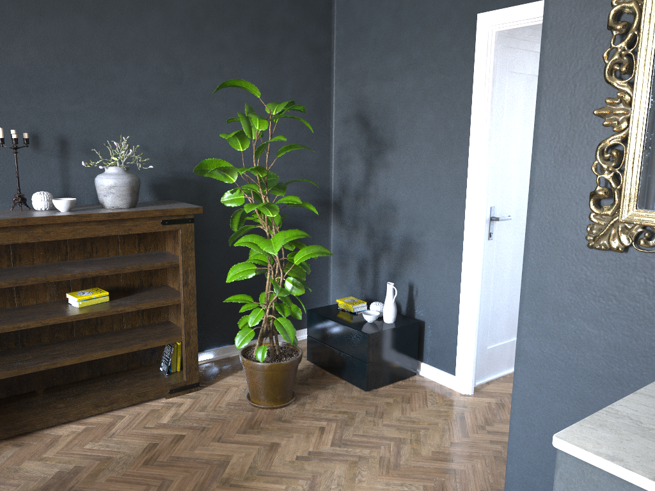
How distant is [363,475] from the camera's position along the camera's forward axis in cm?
270

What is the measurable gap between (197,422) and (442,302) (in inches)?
66.3

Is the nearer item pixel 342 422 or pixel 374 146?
pixel 342 422

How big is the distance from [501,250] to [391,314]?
2.69ft

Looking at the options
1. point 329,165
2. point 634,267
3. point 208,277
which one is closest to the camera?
point 634,267

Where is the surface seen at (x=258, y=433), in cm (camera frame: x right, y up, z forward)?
(-38, -97, 307)

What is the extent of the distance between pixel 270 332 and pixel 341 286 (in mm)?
1284

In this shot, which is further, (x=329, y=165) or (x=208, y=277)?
(x=329, y=165)

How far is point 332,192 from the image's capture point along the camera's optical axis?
4.50 meters

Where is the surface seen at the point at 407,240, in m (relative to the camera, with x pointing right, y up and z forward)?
(0.55, 0.10, 3.89)

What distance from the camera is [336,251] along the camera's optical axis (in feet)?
14.9

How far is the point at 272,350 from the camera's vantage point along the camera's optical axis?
3.37 metres

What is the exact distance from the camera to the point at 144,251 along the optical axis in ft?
11.9

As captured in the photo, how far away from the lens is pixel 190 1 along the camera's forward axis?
3578 mm

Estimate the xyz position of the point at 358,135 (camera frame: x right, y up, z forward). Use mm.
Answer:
(229, 880, 4179)

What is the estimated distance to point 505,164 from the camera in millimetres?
3556

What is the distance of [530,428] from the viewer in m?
1.92

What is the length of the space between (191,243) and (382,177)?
1444 mm

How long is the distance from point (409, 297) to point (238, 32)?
7.02ft

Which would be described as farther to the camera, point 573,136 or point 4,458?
point 4,458

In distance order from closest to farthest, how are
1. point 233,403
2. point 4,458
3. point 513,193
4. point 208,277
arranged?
point 4,458 → point 233,403 → point 513,193 → point 208,277

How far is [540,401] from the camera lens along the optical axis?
6.15ft

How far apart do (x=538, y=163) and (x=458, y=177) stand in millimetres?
1708
